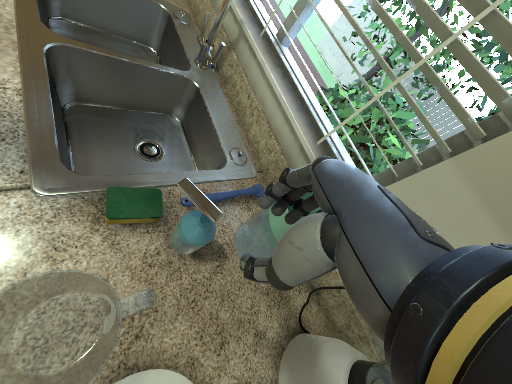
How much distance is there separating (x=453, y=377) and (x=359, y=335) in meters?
0.598

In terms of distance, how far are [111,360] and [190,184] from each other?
11.37 inches

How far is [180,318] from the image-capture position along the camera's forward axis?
375 millimetres

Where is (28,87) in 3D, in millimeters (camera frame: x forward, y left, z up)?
(396, 447, 205)

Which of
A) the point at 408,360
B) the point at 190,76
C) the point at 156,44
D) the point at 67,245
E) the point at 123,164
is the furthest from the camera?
the point at 156,44

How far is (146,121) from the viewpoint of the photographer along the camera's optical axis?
715mm

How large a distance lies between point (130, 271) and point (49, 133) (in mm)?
305

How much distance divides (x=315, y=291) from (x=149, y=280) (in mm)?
445

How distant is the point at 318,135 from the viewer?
2.006 feet

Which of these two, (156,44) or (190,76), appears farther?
(156,44)

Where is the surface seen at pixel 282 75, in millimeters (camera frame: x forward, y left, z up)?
(658, -87, 381)

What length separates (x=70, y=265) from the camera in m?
0.323

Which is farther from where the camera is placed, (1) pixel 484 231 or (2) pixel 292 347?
(2) pixel 292 347

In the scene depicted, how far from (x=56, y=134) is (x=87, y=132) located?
0.228 m

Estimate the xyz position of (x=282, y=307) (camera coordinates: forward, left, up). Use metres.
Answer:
(0.505, -0.067, -0.290)

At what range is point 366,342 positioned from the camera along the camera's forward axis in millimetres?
491

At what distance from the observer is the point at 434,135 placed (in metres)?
0.392

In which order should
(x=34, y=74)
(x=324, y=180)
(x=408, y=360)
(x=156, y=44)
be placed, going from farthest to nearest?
(x=156, y=44) > (x=34, y=74) > (x=324, y=180) > (x=408, y=360)

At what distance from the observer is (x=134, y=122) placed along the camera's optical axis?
2.254 feet

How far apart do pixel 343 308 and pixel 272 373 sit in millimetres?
233

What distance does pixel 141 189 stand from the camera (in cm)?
40.5

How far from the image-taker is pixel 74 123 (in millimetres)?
578
